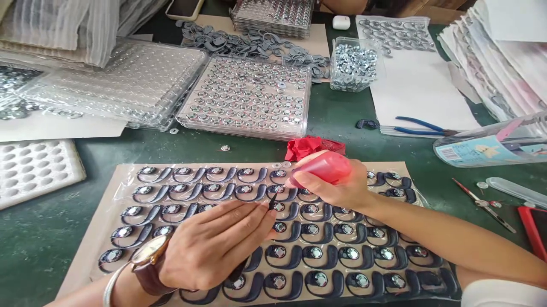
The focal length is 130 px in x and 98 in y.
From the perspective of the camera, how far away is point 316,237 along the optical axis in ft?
0.693

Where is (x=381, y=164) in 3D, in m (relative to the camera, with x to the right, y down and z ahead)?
(0.212, 0.034, 0.275)

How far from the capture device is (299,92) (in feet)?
0.833

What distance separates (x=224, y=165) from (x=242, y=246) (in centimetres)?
16.3

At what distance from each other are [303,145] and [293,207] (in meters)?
0.141

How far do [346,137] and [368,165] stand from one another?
9.0cm

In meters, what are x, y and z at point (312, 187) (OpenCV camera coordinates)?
(0.035, 0.049, 0.138)

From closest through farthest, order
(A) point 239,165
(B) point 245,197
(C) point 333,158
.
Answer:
1. (C) point 333,158
2. (B) point 245,197
3. (A) point 239,165

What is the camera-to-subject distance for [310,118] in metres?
0.305

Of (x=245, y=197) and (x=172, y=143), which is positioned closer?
(x=245, y=197)

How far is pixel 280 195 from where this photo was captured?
23.0 centimetres

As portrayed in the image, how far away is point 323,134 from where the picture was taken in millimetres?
292

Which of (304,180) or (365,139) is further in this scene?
(365,139)

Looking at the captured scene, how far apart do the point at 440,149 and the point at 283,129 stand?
1.146 feet

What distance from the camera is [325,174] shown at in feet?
0.440

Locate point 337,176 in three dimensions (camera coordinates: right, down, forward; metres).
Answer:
(0.059, 0.033, 0.136)

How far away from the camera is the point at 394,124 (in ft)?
1.029

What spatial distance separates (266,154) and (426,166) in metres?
0.342

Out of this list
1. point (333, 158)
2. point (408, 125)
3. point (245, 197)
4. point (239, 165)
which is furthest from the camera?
point (408, 125)

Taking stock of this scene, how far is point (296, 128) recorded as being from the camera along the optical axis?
9.01 inches

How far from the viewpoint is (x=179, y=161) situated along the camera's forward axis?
0.246 meters

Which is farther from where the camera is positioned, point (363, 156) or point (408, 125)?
point (408, 125)

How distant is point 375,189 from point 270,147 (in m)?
0.229
